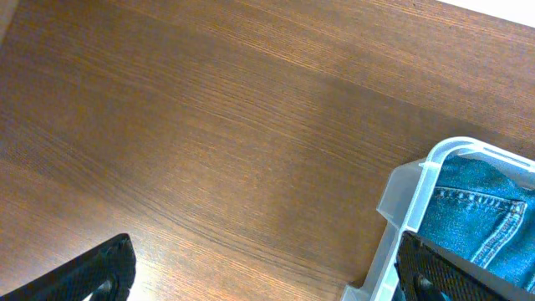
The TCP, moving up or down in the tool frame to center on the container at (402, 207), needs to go 7.9 centimeters down.
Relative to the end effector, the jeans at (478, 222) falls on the right.
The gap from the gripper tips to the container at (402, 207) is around 19.0 centimeters.
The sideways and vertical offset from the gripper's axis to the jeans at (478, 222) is 17.1 centimeters right and 7.6 centimeters down.
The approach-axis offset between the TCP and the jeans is 10.0 centimeters.
